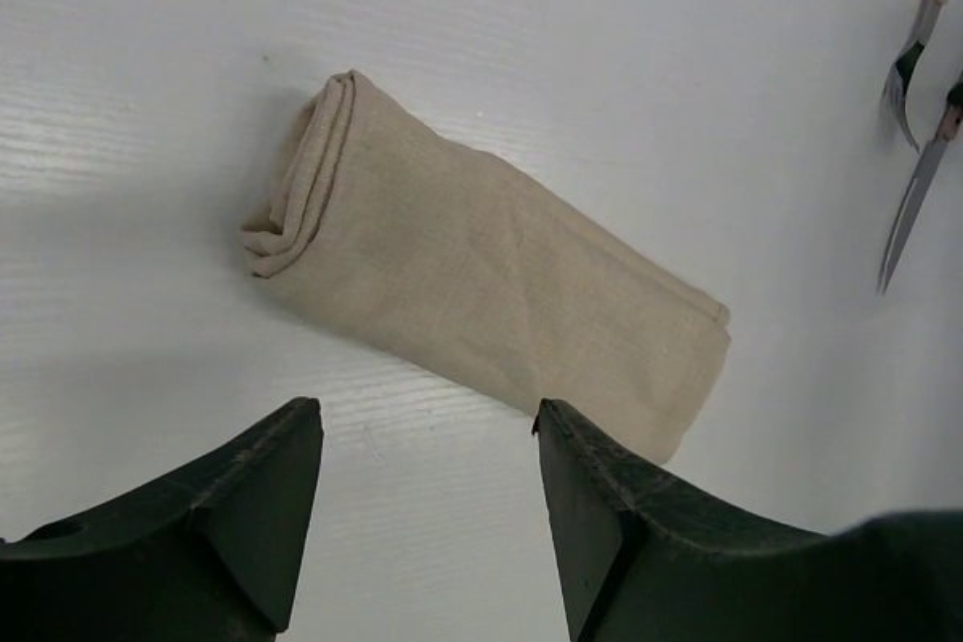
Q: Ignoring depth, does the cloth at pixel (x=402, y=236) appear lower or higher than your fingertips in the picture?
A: higher
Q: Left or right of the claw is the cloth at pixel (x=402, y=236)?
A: left
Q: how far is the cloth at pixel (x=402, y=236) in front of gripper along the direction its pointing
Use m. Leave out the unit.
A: 0.105
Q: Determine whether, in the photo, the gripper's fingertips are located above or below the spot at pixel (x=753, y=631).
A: above
